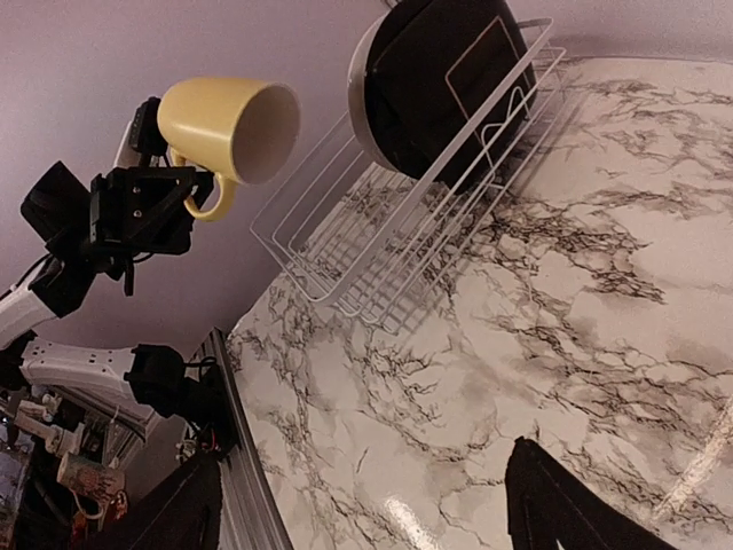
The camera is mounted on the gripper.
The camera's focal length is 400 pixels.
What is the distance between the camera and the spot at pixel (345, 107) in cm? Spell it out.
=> Seventy-one centimetres
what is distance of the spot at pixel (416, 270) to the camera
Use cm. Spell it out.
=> Forty-five centimetres
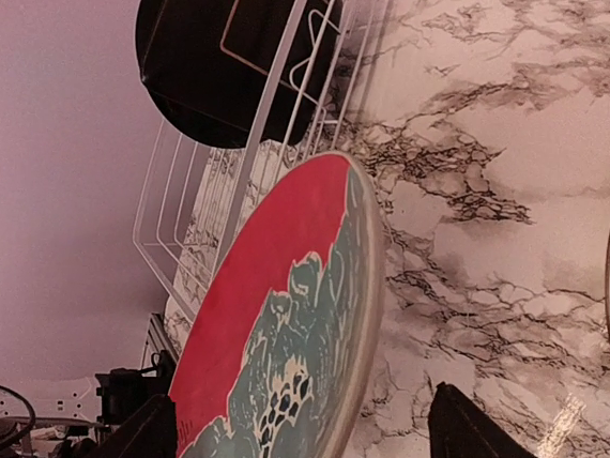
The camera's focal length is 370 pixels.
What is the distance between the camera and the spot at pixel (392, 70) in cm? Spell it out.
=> Thirty-three centimetres
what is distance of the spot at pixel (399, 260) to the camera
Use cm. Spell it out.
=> Twenty-nine centimetres
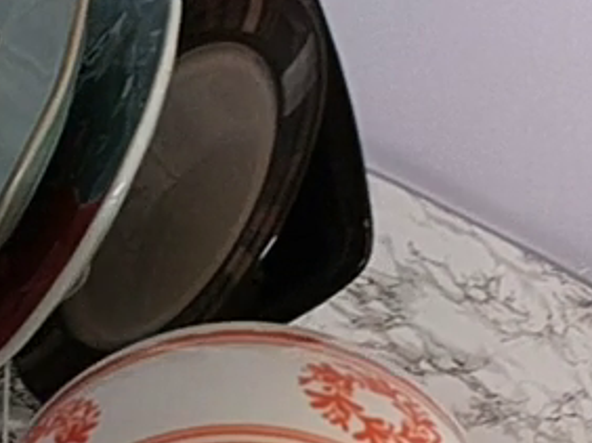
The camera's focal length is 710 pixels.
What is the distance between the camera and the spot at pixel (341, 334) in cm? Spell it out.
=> Fifty-four centimetres
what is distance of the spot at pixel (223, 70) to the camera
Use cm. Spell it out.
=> Thirty-three centimetres
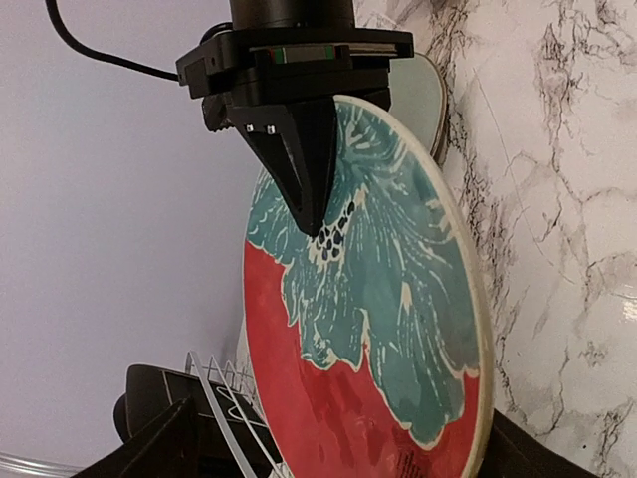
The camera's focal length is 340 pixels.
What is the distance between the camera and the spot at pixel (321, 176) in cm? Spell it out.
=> Fourteen centimetres
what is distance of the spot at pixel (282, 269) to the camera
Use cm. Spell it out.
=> Twenty-two centimetres
